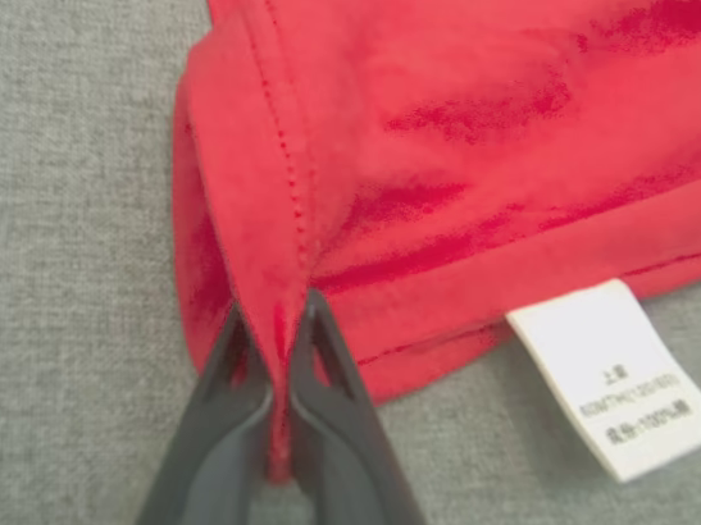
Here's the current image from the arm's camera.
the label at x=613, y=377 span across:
3.5 centimetres.
